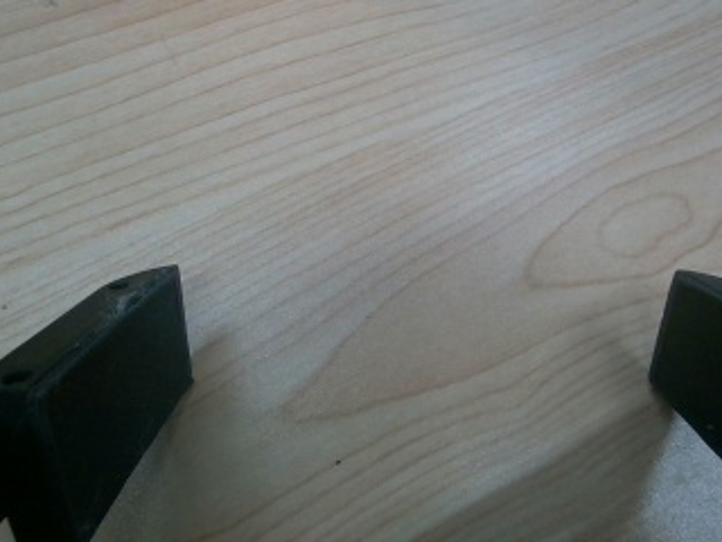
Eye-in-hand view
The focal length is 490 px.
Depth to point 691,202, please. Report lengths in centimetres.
The depth is 11.3 cm.

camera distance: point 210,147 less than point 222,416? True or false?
false

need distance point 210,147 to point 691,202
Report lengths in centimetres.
I'd say 11.7 cm.

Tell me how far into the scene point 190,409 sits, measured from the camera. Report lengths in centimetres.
It's roughly 9.6 cm from the lens.

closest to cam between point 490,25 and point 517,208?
Point 517,208, by the look of it.

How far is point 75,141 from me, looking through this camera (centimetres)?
Depth: 12.5 cm.

